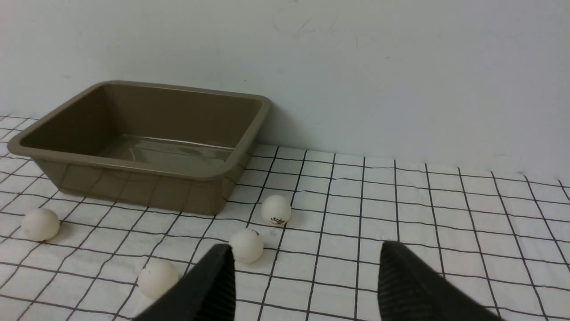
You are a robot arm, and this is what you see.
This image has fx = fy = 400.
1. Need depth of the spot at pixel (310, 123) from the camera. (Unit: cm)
About 66.4 centimetres.
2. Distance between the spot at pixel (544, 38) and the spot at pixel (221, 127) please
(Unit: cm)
The distance is about 48.3 centimetres.
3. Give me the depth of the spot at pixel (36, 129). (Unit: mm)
Its depth is about 562 millimetres.
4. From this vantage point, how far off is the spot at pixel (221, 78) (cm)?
Its depth is about 65.5 centimetres.
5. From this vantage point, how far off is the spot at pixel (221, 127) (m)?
The camera is 0.684 metres from the spot at pixel (221, 127).
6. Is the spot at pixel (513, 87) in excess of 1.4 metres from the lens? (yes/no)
no
